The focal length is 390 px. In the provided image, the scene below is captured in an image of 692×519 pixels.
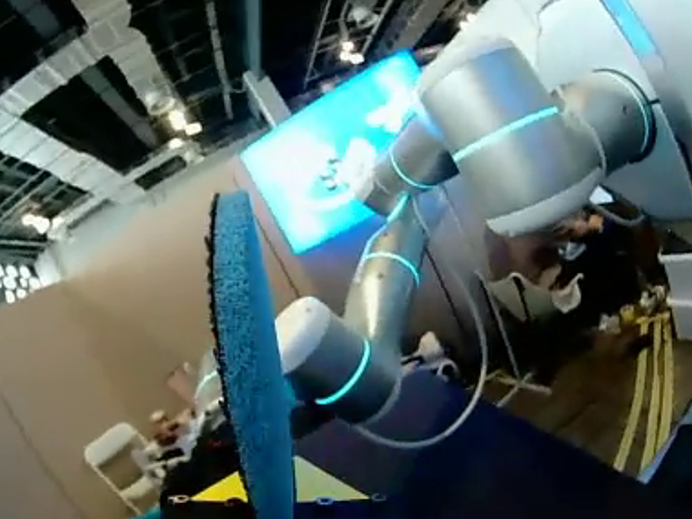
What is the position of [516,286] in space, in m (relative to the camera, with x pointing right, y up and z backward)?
(0.875, -0.114, -1.839)

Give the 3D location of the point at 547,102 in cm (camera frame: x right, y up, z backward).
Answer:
(18.6, 14.6, -29.7)

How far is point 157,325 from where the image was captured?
7.345 feet

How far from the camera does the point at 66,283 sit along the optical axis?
218.1cm

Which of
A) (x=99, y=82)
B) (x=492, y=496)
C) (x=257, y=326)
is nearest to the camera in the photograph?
(x=257, y=326)

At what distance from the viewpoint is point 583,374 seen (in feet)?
5.568

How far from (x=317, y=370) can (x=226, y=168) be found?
2.010 m

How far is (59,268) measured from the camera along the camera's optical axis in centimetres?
643.3

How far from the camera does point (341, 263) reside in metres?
2.188

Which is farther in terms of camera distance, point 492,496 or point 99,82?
point 99,82

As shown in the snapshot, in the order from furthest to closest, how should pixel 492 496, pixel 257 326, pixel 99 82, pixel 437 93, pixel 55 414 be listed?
pixel 99 82 > pixel 55 414 > pixel 492 496 > pixel 437 93 > pixel 257 326

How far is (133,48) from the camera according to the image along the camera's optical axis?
12.233 feet

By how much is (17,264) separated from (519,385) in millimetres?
8227

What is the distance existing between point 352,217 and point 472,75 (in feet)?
5.303

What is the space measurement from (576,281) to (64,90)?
5.963 meters

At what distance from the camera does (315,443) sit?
0.894m

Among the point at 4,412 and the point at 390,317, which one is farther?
the point at 4,412

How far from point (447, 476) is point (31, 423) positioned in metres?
2.343

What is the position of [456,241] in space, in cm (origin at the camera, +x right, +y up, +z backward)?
(64.1, 11.6, -218.3)

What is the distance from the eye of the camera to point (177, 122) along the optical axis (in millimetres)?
6098

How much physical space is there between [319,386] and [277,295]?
184.5 cm

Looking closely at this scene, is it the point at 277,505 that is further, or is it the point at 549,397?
the point at 549,397

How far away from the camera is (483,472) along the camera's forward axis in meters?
0.539
